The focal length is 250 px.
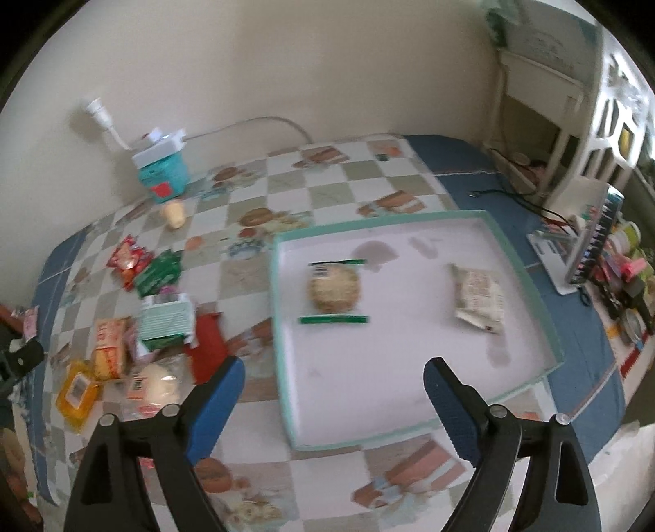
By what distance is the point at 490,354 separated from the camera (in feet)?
0.732

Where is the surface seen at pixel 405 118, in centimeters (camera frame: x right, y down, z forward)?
(16.3, -37.8, 45.1)

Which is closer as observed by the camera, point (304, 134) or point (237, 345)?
point (237, 345)

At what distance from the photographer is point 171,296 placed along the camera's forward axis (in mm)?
223

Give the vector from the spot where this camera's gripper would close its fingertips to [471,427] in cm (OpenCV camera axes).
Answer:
(4.3, 0.8, -6.7)

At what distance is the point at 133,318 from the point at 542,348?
53.1 cm

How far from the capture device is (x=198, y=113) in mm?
345

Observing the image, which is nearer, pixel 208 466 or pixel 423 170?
pixel 208 466

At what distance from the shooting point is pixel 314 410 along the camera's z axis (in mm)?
211

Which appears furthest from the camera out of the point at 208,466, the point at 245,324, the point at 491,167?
the point at 491,167

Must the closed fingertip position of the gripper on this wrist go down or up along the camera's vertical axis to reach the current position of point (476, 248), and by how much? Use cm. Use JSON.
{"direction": "up", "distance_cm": 9.1}

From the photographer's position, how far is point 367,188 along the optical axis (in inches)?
14.64

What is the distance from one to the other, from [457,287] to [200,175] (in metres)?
0.523

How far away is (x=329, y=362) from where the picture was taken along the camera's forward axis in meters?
0.234

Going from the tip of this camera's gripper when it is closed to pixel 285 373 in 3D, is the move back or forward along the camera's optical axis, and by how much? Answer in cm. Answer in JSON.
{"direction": "forward", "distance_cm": 9.0}

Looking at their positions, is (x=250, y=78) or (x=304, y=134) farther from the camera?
(x=304, y=134)

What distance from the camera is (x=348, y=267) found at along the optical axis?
0.880 ft

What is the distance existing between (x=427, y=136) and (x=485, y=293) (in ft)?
1.432

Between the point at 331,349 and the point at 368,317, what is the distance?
0.051 m

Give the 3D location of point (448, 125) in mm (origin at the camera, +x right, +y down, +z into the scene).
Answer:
(281, -392, 466)

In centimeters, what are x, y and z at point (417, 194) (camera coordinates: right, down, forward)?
(13.3, -14.6, 35.8)

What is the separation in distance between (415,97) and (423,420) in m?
0.580

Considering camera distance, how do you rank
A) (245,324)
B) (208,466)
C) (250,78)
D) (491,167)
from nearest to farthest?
(208,466)
(245,324)
(250,78)
(491,167)

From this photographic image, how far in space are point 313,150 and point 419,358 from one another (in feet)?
1.373

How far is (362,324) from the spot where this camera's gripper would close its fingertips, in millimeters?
127

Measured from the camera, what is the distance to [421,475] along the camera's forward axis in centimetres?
16.8

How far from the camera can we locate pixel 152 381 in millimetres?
187
